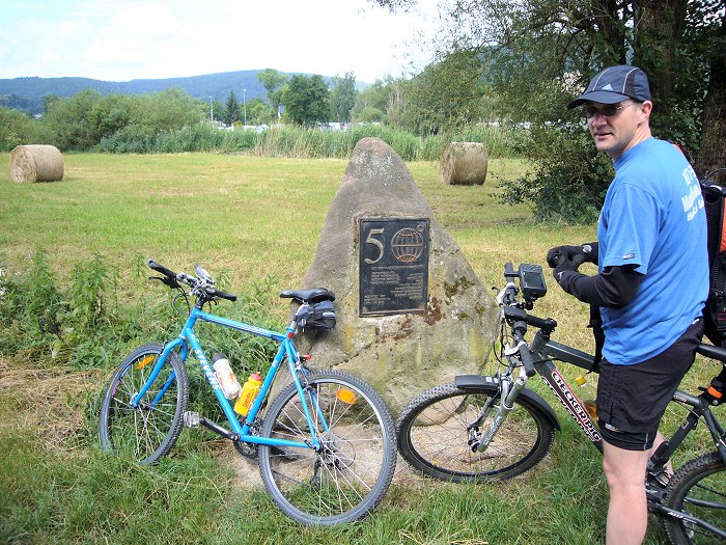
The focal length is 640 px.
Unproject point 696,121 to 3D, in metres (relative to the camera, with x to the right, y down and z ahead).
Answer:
(5.88, -2.65, 11.36)

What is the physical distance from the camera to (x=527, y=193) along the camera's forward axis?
13.2 meters

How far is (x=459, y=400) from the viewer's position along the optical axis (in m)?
4.04

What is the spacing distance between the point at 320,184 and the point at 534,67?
806cm

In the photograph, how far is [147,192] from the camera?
52.8 ft

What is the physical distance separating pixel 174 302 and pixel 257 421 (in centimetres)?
99

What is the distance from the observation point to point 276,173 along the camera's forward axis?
69.7ft

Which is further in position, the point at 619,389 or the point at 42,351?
the point at 42,351

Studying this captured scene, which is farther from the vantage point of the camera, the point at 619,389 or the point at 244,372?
the point at 244,372

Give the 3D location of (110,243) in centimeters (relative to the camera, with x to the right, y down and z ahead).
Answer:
(-382, -44, 976)

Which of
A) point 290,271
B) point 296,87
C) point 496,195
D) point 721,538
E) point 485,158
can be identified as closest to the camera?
point 721,538

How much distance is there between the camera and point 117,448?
3.98m

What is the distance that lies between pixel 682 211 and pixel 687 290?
1.11 ft

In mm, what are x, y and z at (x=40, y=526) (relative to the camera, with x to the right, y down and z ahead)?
(-1677, 1323, 3357)

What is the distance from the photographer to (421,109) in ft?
41.3

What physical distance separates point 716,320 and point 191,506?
9.08 feet

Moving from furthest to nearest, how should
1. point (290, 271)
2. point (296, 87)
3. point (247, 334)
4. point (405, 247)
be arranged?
point (296, 87) > point (290, 271) > point (247, 334) > point (405, 247)

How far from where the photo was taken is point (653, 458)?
319cm

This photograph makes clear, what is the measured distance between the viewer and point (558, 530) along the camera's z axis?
3.30 metres

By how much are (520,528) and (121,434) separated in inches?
97.4

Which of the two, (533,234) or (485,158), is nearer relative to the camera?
(533,234)

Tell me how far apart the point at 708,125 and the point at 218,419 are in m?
9.73

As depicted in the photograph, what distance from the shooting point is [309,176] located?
20.3m
